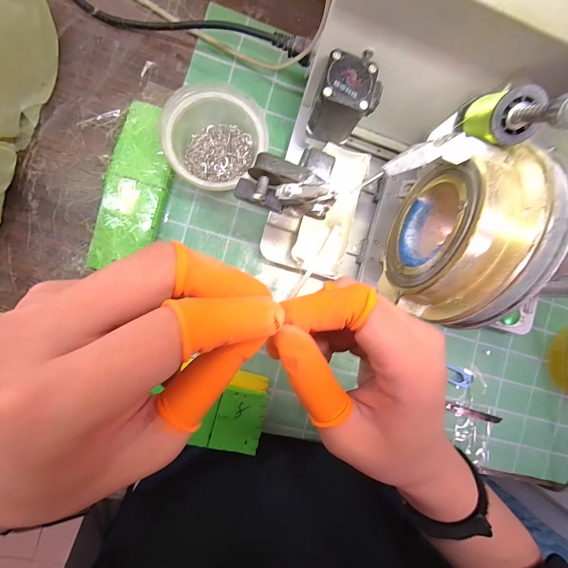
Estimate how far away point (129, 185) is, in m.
0.29
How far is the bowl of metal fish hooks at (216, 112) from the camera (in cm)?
29.1
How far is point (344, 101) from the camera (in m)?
0.22
